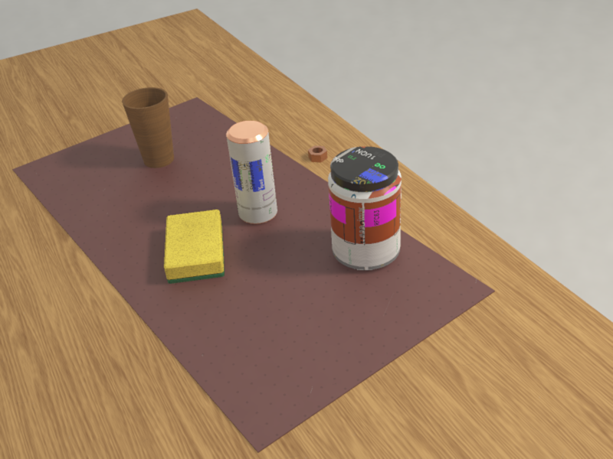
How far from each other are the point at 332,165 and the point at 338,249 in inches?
4.28

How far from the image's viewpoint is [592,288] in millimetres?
1838

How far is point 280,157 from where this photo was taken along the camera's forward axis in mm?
1101

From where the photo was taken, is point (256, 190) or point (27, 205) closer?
point (256, 190)

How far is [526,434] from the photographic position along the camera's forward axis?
2.249ft

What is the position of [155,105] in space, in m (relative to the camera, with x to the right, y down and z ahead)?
(-0.216, -0.178, 1.033)

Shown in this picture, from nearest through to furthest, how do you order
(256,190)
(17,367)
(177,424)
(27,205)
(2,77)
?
(177,424) < (17,367) < (256,190) < (27,205) < (2,77)

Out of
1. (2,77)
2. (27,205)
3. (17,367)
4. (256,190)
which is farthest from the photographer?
(2,77)

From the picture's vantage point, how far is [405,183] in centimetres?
102.8

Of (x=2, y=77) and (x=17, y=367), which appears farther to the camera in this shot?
(x=2, y=77)

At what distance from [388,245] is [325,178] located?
0.223 metres

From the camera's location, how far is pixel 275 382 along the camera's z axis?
29.69 inches

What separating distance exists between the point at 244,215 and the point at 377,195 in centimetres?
22.6

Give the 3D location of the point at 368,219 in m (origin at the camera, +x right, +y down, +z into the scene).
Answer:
(0.072, -0.012, 0.827)

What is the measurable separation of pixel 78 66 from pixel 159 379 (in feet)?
2.838

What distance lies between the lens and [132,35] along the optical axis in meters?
1.529

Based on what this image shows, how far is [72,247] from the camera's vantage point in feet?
3.158

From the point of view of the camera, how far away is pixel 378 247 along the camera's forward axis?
0.856m

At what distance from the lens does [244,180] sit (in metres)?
0.925

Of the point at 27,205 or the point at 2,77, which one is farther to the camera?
the point at 2,77

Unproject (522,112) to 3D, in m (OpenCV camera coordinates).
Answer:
(0.771, -0.416, 2.563)

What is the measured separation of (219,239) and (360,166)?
20.8 centimetres

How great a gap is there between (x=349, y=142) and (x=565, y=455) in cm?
60.2
